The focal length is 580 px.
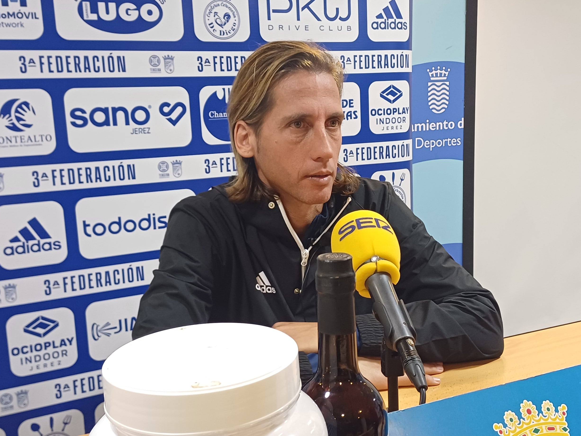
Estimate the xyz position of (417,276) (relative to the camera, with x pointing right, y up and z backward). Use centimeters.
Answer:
(36, -16, -162)

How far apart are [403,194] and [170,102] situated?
108 centimetres

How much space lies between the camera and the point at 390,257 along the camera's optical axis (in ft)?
2.62

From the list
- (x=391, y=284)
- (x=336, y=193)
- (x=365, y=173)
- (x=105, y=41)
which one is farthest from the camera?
(x=365, y=173)

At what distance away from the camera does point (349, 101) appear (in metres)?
2.44

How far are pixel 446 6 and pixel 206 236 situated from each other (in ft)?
5.51

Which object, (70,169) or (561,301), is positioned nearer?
(70,169)

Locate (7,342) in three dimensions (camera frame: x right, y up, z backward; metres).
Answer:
(-0.98, -0.43, -2.08)

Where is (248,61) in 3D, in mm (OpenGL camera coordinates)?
(-120, 452, -1696)

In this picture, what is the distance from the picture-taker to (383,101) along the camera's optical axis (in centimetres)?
249

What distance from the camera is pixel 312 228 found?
5.42 feet

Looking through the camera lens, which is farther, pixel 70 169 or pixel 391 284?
pixel 70 169

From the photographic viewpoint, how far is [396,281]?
0.79m

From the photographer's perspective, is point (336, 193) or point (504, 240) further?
point (504, 240)

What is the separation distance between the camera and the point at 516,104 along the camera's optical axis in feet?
9.17

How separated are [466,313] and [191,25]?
147cm

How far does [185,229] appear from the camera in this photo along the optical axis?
1595 mm

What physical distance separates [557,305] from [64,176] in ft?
8.33

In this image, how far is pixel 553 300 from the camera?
10.1 feet

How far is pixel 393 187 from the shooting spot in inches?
101

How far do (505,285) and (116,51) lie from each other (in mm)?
2139

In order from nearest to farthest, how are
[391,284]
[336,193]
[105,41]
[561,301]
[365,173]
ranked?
1. [391,284]
2. [336,193]
3. [105,41]
4. [365,173]
5. [561,301]

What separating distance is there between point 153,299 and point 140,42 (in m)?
1.12
